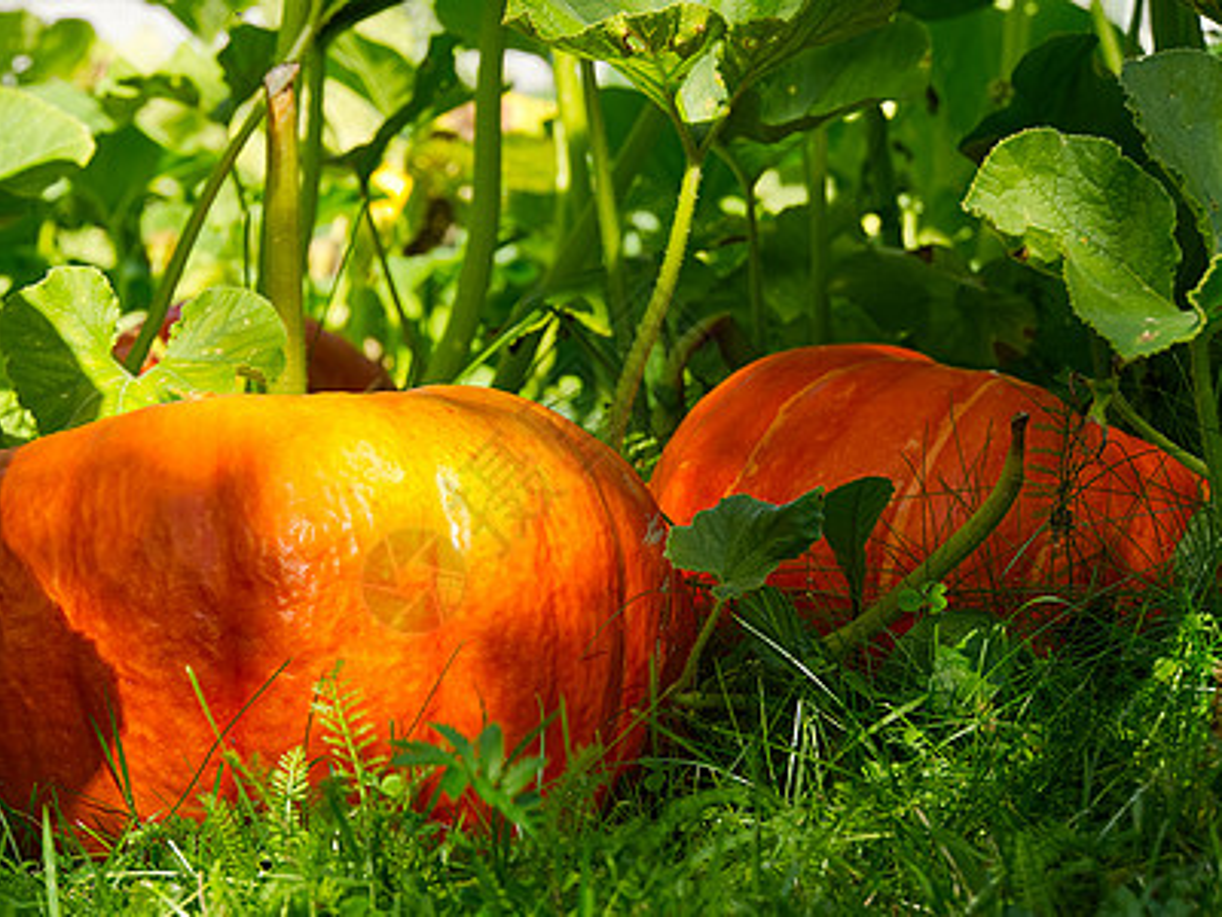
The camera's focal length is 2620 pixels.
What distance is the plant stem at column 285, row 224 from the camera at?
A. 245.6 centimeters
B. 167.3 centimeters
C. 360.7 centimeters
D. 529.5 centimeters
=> B
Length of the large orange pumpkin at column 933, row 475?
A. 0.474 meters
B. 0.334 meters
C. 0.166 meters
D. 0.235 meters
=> B
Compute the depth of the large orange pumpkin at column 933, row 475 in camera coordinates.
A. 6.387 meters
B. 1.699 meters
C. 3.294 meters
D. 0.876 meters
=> B
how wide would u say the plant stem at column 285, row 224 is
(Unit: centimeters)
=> 2.1 centimeters
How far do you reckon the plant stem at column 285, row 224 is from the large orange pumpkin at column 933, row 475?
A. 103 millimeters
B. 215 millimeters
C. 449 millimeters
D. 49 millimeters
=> C
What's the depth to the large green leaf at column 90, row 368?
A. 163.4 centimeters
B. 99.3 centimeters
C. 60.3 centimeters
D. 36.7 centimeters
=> A
